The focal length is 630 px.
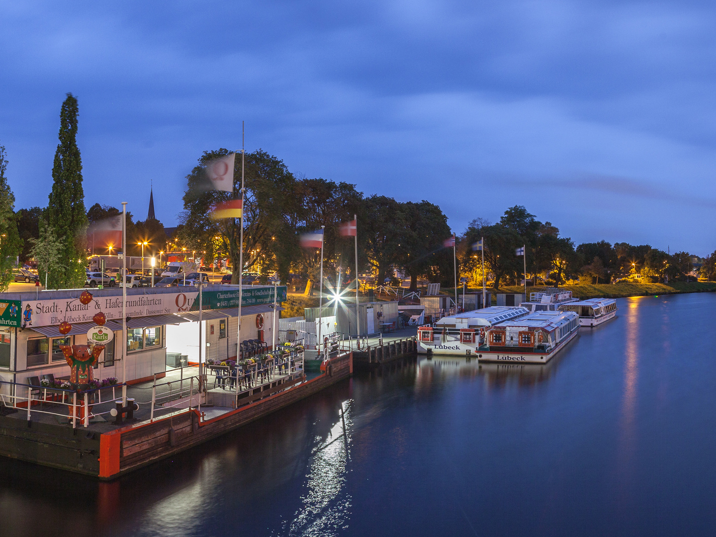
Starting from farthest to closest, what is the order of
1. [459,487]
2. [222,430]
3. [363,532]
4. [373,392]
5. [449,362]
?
[449,362]
[373,392]
[222,430]
[459,487]
[363,532]

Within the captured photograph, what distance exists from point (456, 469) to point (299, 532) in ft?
20.5

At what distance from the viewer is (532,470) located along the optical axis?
19.0 meters

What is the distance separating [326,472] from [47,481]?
725 centimetres

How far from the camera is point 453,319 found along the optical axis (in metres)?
42.3

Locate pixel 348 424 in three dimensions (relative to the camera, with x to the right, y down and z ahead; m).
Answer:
(-0.29, 6.01, 24.66)

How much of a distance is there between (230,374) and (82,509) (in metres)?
7.67

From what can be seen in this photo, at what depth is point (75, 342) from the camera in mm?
20749

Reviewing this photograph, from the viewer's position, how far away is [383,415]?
26.2 meters

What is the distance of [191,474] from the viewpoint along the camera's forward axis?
18.6m

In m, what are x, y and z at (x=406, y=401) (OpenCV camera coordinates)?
(2.30, 6.09, 28.91)

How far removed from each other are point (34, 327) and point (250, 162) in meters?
31.0

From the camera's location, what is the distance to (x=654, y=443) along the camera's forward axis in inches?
847

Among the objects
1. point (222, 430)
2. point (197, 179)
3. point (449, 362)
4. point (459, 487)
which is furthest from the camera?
point (197, 179)

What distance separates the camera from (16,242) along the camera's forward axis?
43.2m

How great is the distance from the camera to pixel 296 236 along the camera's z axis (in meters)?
50.3

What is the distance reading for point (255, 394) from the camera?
2381 centimetres

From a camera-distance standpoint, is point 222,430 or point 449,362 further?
point 449,362

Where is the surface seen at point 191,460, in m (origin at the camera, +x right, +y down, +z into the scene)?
(-4.83, 5.71, 19.64)

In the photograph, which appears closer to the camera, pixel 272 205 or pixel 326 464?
pixel 326 464

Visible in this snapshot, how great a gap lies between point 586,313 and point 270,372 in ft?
158

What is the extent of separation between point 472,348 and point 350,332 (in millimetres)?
8092

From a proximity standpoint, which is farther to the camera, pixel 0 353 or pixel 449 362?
pixel 449 362
